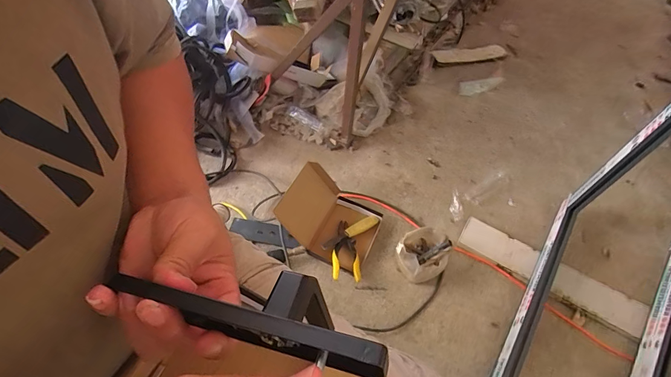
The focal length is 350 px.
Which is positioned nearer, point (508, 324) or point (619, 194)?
point (508, 324)

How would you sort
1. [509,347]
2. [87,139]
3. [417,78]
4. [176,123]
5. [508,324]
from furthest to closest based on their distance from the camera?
[417,78], [508,324], [509,347], [176,123], [87,139]

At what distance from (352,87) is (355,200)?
33.7 centimetres

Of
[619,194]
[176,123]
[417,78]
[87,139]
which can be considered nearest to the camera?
[87,139]

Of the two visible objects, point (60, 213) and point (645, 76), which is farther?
point (645, 76)

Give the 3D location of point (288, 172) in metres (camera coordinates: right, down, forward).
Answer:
(-0.153, -0.052, 1.138)

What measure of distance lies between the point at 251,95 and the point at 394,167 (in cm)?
52.8

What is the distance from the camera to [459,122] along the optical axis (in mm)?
1301

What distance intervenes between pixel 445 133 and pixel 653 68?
1.08 meters

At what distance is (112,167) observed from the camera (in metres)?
0.27

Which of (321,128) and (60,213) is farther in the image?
(321,128)

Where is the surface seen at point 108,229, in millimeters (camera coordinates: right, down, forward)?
(-177, 32, 275)

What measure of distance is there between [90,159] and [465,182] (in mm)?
1068

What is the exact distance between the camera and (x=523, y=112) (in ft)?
4.53

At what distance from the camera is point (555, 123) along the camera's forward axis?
4.537ft

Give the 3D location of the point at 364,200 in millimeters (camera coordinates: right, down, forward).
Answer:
(87, 37, 1053)

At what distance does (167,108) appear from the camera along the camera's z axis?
37.6cm

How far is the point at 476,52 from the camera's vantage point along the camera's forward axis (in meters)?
1.52

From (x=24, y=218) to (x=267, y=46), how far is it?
1.25 meters

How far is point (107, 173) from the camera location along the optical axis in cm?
26.9

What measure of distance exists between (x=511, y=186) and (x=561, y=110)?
1.735 ft

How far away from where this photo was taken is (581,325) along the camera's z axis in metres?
0.90

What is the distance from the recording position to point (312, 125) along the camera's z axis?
1.21m
